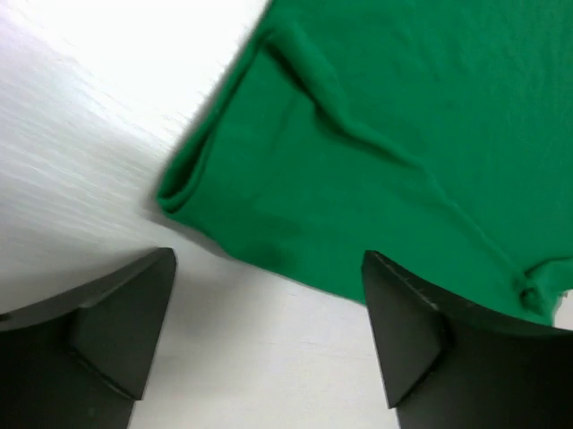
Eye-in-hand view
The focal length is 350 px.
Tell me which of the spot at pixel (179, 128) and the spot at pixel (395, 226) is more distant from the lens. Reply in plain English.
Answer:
Of the spot at pixel (179, 128) and the spot at pixel (395, 226), the more distant from the viewpoint is the spot at pixel (395, 226).
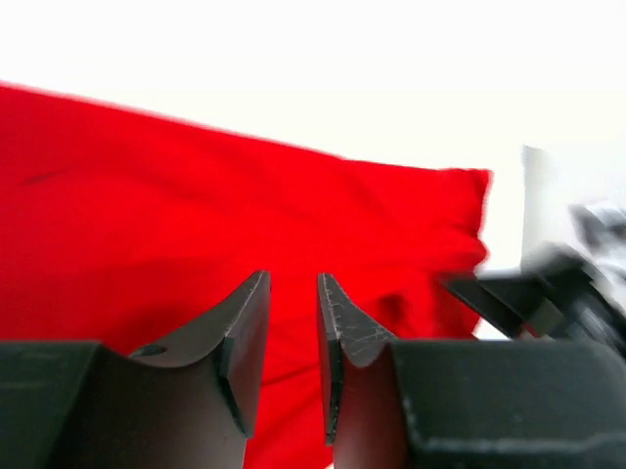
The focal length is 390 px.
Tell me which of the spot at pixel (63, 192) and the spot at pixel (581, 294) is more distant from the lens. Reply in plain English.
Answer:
Of the spot at pixel (63, 192) and the spot at pixel (581, 294), the more distant from the viewpoint is the spot at pixel (581, 294).
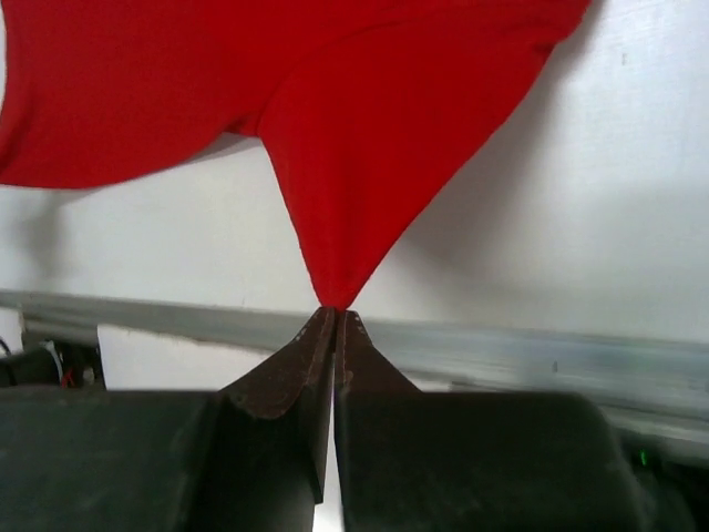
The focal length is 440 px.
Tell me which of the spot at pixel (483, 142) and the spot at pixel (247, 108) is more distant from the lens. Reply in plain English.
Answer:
Of the spot at pixel (483, 142) and the spot at pixel (247, 108), the more distant from the viewpoint is the spot at pixel (247, 108).
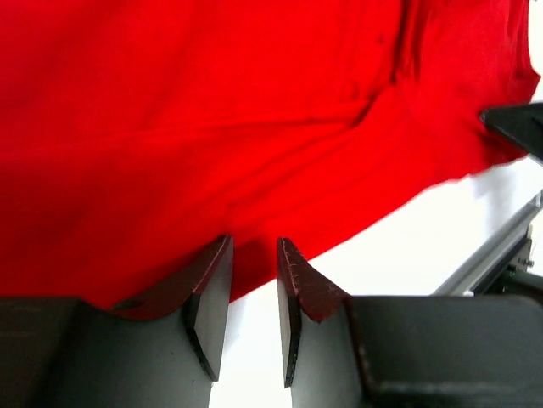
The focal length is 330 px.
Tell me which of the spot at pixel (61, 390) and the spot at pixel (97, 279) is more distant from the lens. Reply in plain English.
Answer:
Of the spot at pixel (61, 390) and the spot at pixel (97, 279), the more distant from the viewpoint is the spot at pixel (97, 279).
